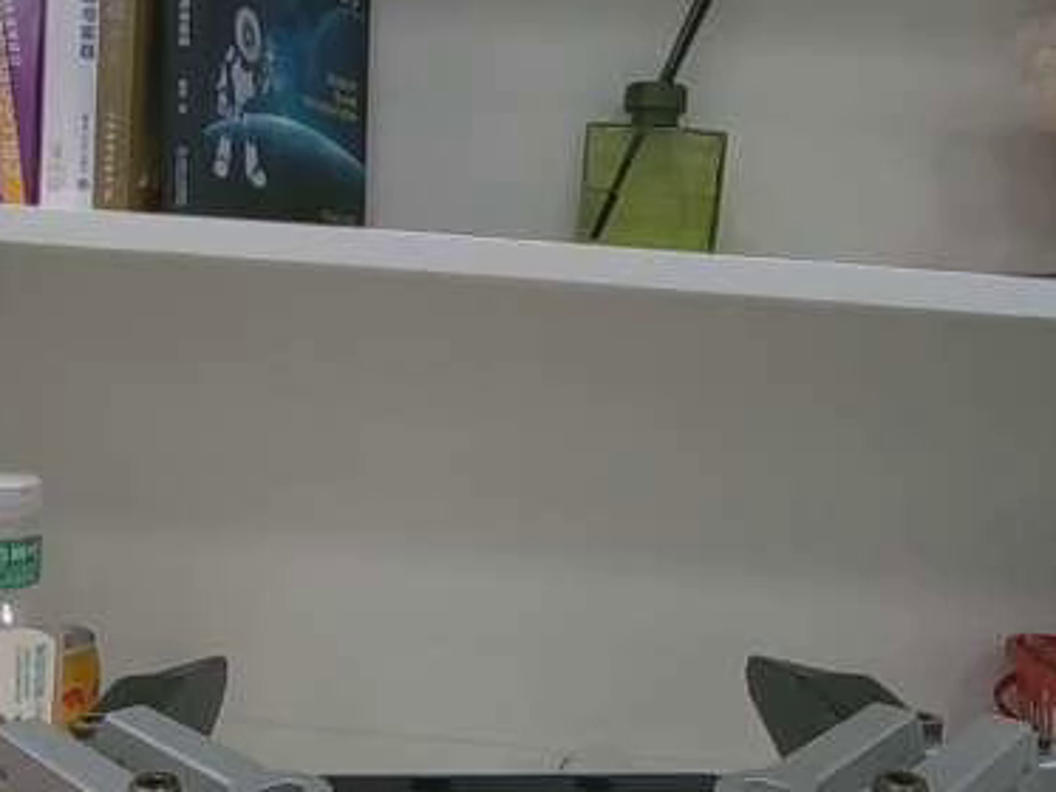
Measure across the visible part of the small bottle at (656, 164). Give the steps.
True size ≈ 8.7 cm
Endpoints: (583, 158), (721, 170)
Apparent size = sqrt((721 - 583)^2 + (170 - 158)^2) = 139 px
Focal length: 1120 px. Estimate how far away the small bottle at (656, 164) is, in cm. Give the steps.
Distance from the camera = focal length * true size / apparent size = 1120 * 8.7 / 139 = 70.1 cm
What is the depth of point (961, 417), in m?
0.750
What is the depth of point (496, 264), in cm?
39.9
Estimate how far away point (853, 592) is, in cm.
76.7
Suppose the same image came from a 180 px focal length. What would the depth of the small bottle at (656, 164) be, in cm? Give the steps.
Distance from the camera = focal length * true size / apparent size = 180 * 8.7 / 139 = 11.3 cm
